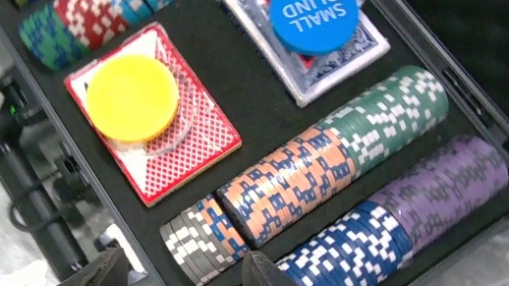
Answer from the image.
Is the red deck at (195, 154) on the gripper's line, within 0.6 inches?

No

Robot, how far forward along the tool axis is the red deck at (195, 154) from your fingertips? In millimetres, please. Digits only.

93

